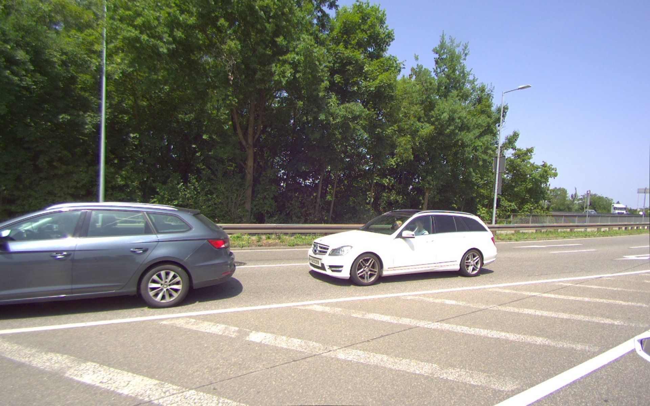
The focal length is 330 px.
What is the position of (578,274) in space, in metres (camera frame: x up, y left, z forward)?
(-1.54, -5.82, 7.73)

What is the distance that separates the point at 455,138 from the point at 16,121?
1963 cm

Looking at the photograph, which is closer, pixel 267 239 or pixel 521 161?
pixel 267 239

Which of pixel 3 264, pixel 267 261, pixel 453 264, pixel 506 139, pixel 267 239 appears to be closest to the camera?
pixel 3 264

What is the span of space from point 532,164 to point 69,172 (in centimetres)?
2749

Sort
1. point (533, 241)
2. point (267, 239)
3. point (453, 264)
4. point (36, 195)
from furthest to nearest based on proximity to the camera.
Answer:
point (533, 241), point (36, 195), point (267, 239), point (453, 264)

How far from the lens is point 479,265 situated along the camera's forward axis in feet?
28.3

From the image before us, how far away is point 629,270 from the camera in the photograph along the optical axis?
842 centimetres

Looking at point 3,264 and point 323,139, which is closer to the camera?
point 3,264

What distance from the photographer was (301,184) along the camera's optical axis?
18.6 m

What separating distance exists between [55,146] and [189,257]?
12162mm

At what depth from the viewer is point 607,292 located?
6039 millimetres

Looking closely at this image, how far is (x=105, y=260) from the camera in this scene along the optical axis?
4.49 metres

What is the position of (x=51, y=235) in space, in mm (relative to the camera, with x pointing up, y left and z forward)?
(-387, 3649, 4416)

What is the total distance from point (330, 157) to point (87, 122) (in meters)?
9.55

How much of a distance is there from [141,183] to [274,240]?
1132 centimetres

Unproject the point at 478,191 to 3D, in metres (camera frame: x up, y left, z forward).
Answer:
(0.98, -10.87, 23.97)

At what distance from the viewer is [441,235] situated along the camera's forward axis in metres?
7.21

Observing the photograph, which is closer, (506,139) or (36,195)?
(36,195)

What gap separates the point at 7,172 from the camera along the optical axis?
40.7 ft

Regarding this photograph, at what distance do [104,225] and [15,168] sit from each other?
10.5 m

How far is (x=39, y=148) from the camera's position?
13.4 m

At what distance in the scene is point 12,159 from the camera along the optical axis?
12766 mm
